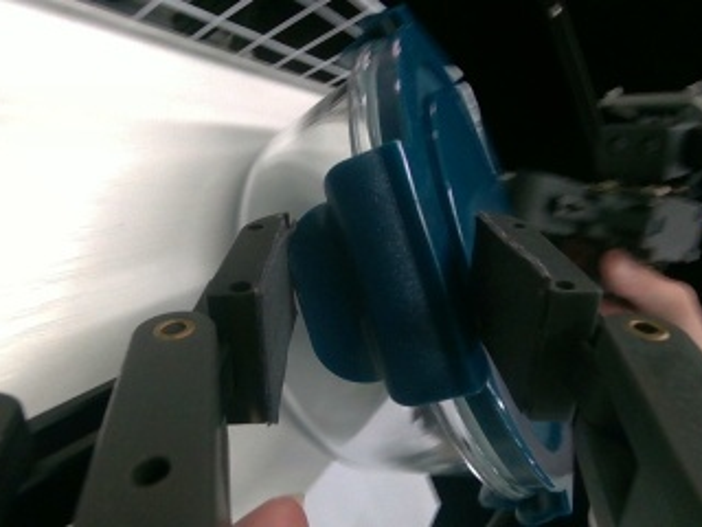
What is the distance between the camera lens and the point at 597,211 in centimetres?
21.6

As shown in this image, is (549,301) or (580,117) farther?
(580,117)

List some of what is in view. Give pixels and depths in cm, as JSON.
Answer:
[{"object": "blue lid clip", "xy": [385, 286], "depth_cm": 10.1}]

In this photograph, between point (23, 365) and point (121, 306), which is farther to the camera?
point (121, 306)

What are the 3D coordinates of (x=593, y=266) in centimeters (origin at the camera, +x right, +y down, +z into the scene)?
(12.9, 0.2, 25.3)

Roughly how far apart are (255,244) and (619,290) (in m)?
0.217

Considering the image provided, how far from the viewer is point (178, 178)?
1.303 ft

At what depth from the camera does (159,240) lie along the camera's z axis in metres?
0.366

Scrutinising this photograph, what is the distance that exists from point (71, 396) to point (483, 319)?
266 mm

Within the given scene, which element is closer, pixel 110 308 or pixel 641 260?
pixel 641 260

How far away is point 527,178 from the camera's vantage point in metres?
0.205

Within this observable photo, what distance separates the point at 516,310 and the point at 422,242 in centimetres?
2.3

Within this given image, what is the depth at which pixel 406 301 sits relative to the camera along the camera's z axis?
0.330 feet

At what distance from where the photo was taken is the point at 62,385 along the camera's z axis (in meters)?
0.272

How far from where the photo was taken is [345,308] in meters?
0.116

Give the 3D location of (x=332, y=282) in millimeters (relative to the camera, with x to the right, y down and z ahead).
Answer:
(-4, 5, 115)

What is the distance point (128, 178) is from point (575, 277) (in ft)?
1.144

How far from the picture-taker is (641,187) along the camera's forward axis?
26.5cm
